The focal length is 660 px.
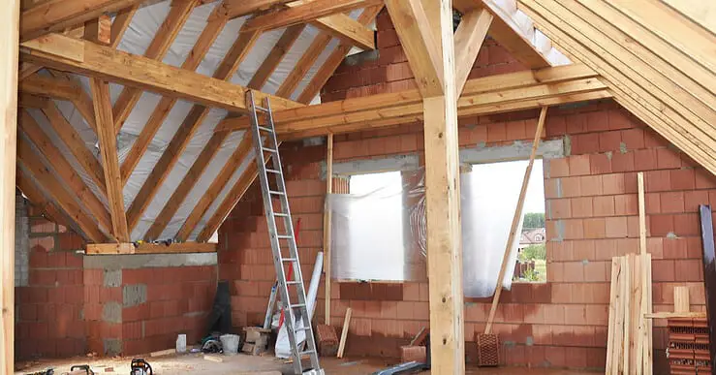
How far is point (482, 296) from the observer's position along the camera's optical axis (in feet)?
23.6

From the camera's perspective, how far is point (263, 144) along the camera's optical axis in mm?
8320

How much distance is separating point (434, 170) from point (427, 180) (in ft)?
0.25

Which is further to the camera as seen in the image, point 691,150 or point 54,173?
point 54,173

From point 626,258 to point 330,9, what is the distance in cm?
373

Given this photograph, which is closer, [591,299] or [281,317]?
[591,299]

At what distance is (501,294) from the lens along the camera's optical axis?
712cm

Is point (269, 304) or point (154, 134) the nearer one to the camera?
point (154, 134)

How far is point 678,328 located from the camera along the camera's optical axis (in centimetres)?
587

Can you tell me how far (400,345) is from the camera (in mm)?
7754

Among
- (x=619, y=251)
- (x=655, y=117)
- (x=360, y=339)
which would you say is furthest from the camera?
(x=360, y=339)

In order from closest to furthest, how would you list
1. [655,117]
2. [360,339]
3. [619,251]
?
[655,117], [619,251], [360,339]

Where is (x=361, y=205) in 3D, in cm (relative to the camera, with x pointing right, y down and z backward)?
(5, 23, -811)

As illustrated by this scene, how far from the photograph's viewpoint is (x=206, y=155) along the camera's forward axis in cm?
797

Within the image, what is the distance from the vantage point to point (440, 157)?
3.96 m

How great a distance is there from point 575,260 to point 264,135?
154 inches

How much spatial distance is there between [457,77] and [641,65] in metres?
1.30

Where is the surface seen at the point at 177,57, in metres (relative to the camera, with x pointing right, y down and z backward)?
(-1.81, -1.31, -6.62)

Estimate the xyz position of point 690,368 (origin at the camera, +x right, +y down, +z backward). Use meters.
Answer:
(2.94, 1.60, -5.81)

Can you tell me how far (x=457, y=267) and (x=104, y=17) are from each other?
356 cm

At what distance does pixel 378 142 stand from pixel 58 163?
3.67 metres

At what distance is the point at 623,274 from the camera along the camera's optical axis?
641 cm

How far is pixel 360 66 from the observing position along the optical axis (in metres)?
8.29
